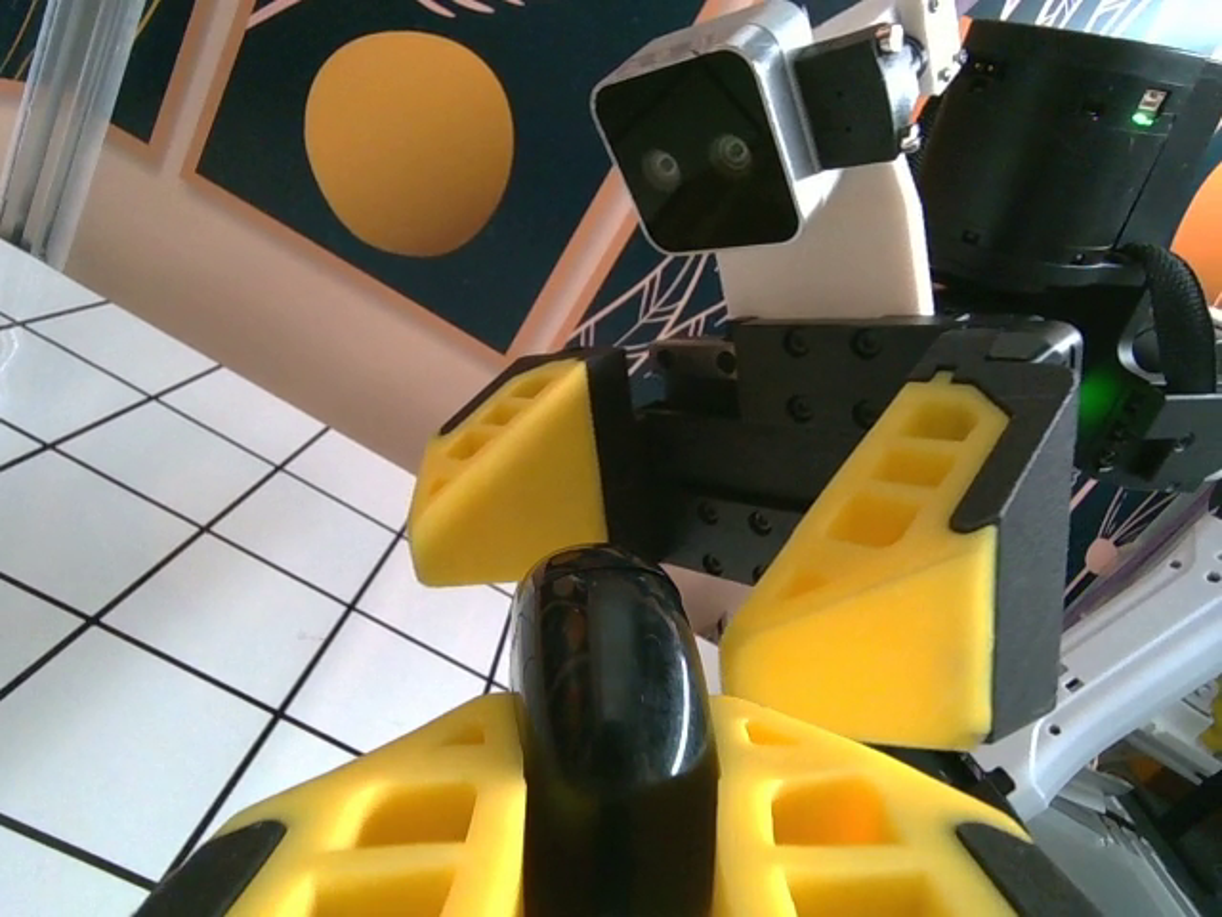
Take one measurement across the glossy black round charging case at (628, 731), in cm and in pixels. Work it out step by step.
Physical span ≈ 1.9 cm
Edge pixels: (522, 737), (711, 728)
Span in pixels = √((711 - 522)² + (737 - 728)²) = 189 px
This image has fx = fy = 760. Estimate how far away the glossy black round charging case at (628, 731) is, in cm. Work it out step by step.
Distance from the camera = focal length × physical span / span in pixels = 760 × 1.9 / 189 = 7.6 cm
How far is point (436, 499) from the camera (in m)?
0.158
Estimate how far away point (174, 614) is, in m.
0.397
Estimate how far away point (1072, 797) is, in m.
0.777
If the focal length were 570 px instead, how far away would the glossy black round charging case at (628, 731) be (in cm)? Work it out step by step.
Distance from the camera = focal length × physical span / span in pixels = 570 × 1.9 / 189 = 5.7 cm
